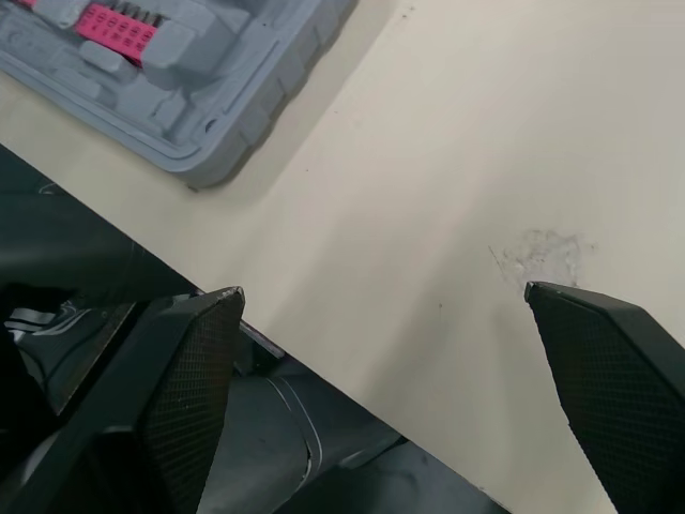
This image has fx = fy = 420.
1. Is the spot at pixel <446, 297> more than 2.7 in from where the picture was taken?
Yes
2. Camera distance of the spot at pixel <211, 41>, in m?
0.175 m or so.
